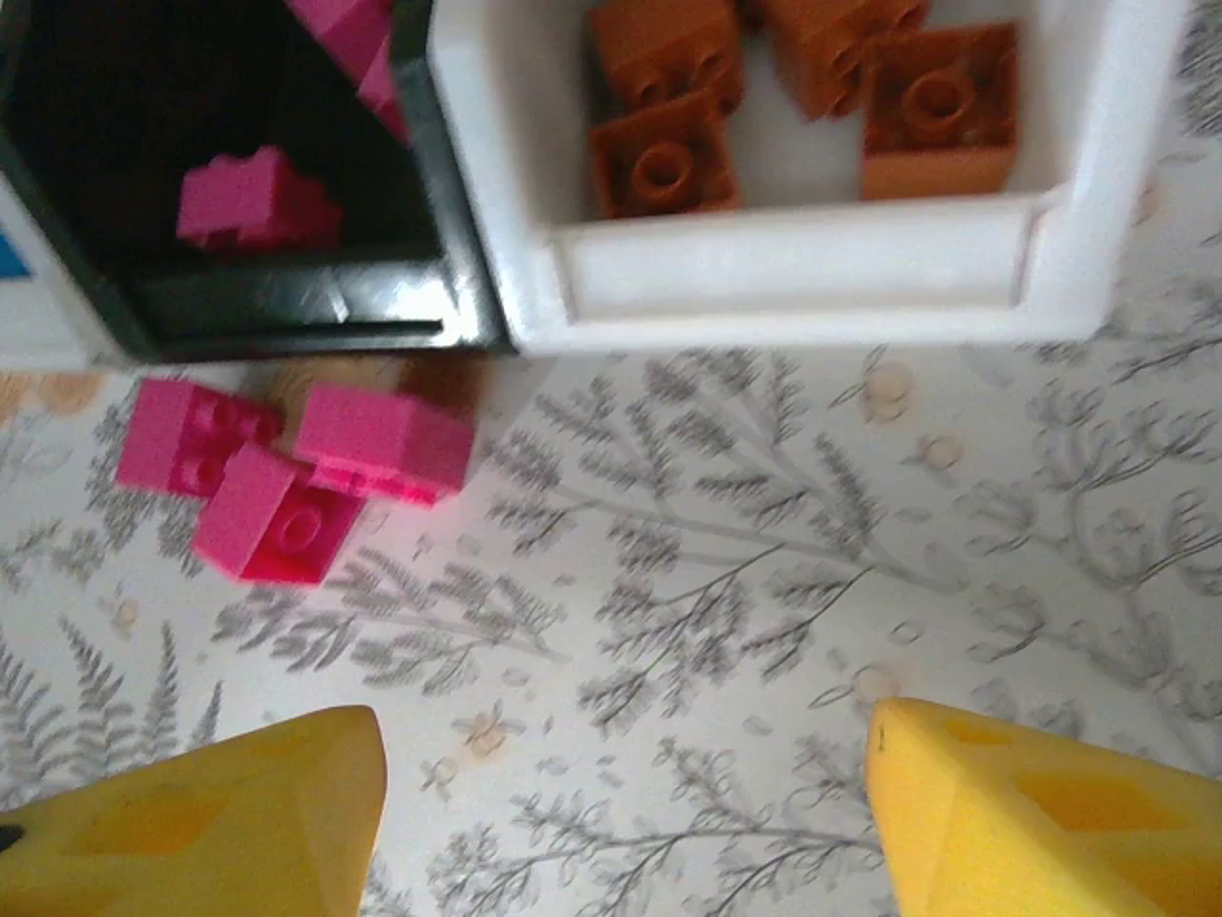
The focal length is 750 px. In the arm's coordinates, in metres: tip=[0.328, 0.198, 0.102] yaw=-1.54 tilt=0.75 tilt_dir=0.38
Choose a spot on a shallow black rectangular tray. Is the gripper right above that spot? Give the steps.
Shallow black rectangular tray: pixel (285, 306)
Spot straight below the gripper: (738, 700)
Offset right in the picture ≈ -0.101 m
Offset up in the picture ≈ 0.096 m
Picture right, in the arm's axes = (cos(yaw), sin(yaw)) = (cos(-1.54), sin(-1.54)) = (0.031, -1.000)
Picture up, in the arm's axes = (-sin(yaw), cos(yaw)) = (1.000, 0.031)
Move = offset right × picture right + offset up × picture up = -0.101 × (0.031, -1.000) + 0.096 × (1.000, 0.031) = (0.093, 0.104) m
Goal = tip + move = (0.328, 0.198) + (0.093, 0.104) = (0.421, 0.302) m
Distance to move = √(0.093² + 0.104²) = 0.140 m
Lined up (within 0.02 m)? 0.140 ≥ 0.02, so no
